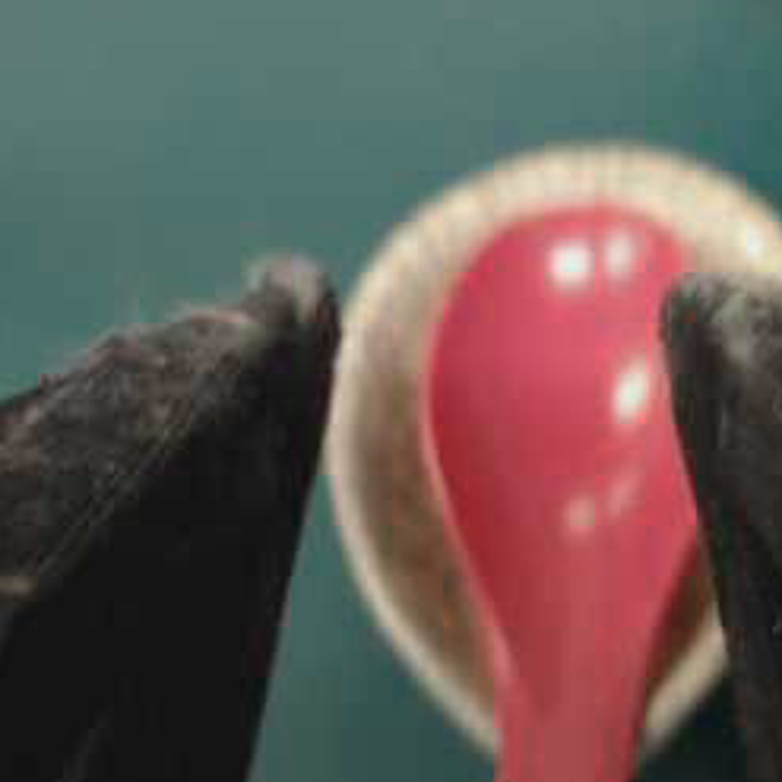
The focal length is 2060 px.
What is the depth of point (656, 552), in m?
0.231
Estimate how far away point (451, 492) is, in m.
0.244
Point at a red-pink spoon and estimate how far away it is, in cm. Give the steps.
Pixel: (555, 460)
Opposite edges: (465, 571), (684, 563)
Span in pixels = √((684 − 465)² + (571 − 563)²) = 219 px
True span ≈ 2.5 cm
Depth = focal length × true span ÷ span in pixels = 2060 × 2.5 ÷ 219 = 23.5 cm
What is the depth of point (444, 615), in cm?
23.5
